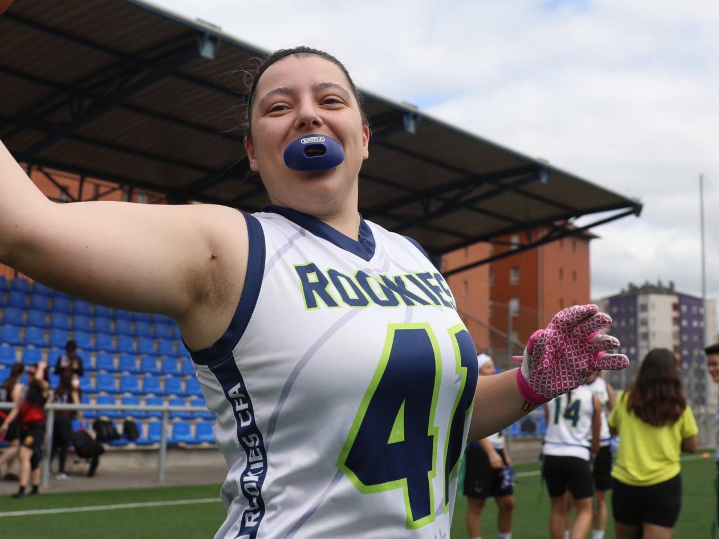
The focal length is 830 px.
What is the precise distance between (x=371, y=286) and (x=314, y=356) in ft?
0.81

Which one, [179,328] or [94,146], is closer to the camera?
[179,328]

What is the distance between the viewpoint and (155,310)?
4.65 feet

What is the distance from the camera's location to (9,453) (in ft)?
40.9

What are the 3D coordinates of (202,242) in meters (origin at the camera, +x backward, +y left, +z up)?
(-1.48, 0.28, 0.05)

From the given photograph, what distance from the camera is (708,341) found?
29565 millimetres

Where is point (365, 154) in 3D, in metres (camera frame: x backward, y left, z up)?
(-1.94, -0.01, 0.27)

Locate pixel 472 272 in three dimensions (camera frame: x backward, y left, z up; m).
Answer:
(-51.62, -7.01, -0.17)

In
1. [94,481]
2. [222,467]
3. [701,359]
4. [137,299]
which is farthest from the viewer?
[701,359]

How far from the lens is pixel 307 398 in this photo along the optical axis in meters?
1.49

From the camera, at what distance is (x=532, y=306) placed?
2322 inches

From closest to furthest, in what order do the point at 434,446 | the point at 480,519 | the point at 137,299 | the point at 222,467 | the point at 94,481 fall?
the point at 137,299 → the point at 434,446 → the point at 480,519 → the point at 94,481 → the point at 222,467

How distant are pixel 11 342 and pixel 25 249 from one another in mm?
17388

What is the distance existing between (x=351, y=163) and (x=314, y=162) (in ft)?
0.43

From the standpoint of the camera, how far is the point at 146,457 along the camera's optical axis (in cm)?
1579

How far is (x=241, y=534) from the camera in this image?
159 centimetres

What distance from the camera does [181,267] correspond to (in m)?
1.42

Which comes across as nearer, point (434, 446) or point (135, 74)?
point (434, 446)

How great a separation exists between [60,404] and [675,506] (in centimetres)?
926

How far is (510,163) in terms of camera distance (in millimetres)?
20939

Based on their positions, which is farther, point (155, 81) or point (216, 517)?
point (155, 81)

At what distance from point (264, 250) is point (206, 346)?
0.21 metres

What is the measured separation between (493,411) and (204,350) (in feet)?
2.72
